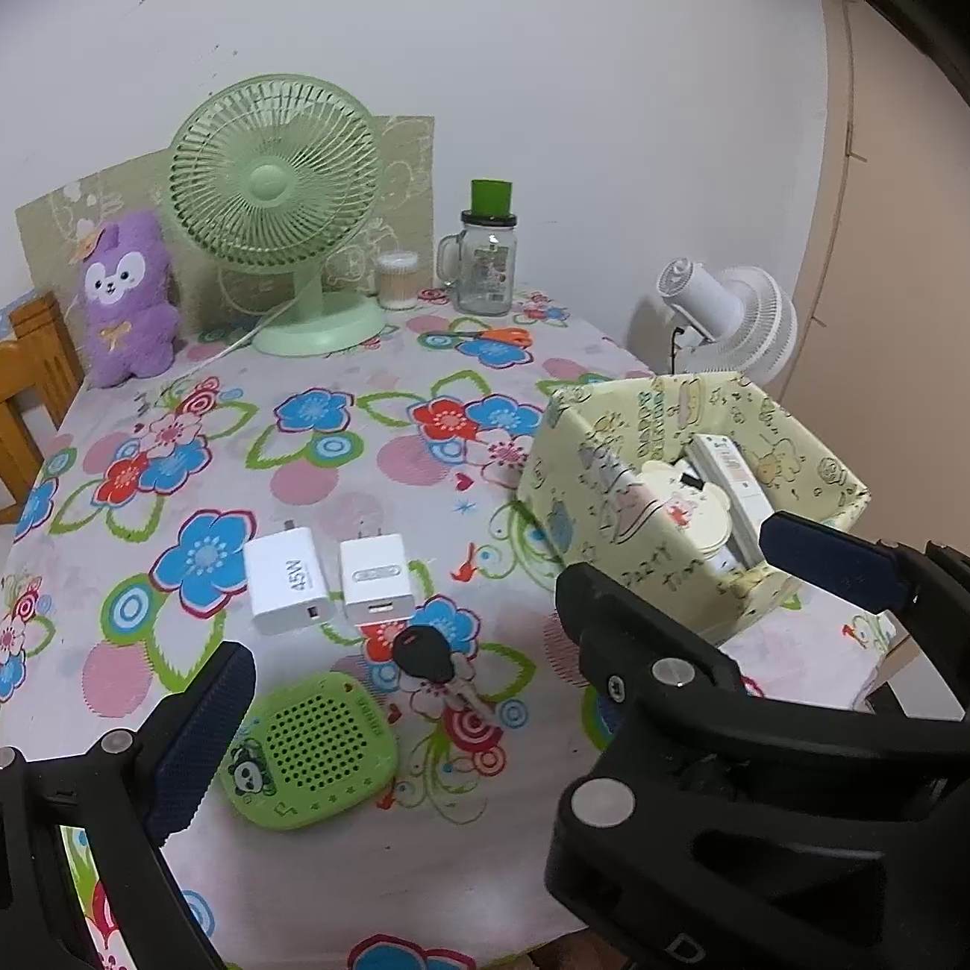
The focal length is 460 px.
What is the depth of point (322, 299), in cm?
56.5
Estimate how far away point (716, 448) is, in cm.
29.6
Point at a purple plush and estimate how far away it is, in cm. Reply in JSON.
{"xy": [127, 299], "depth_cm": 42.0}
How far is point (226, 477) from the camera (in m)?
0.352
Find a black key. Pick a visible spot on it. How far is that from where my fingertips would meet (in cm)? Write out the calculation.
Where the fingertips would meet: at (421, 641), depth ≈ 13.1 cm
Black key: at (425, 651), depth ≈ 24.7 cm
Forward = object depth - fingertip depth = 24.7 - 13.1 = 11.6 cm
Right of the fingertips ≈ 0.2 cm
Down from the fingertips ≈ 3.7 cm
Total distance = √(forward² + right² + down²) = √(11.6² + 0.2² + 3.7²) = 12.2 cm
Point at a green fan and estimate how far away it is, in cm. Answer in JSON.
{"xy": [276, 217], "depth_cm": 34.2}
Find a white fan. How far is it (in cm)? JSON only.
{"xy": [738, 321], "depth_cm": 63.3}
